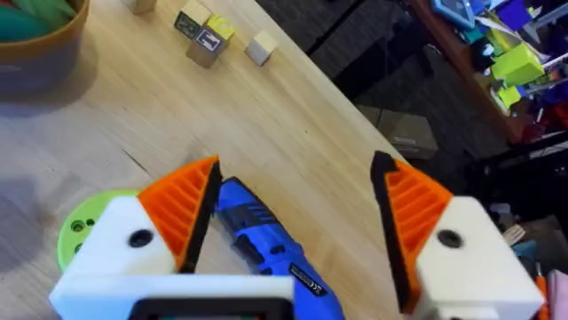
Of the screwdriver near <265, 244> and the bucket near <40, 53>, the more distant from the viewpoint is the screwdriver.
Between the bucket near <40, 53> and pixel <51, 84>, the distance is 3.0 inches.
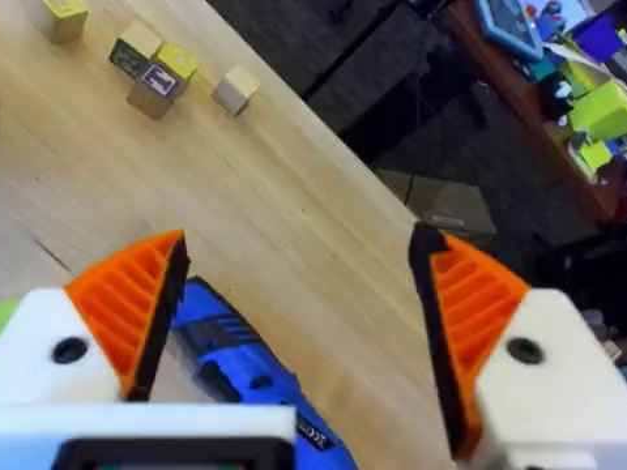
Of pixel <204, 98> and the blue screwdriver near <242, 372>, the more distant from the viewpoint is pixel <204, 98>.
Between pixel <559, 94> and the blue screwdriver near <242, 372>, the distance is 48.1 inches.
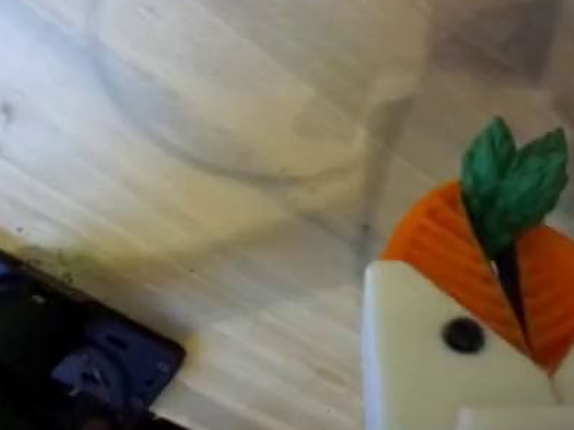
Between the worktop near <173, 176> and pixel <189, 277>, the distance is 2.7 inches.
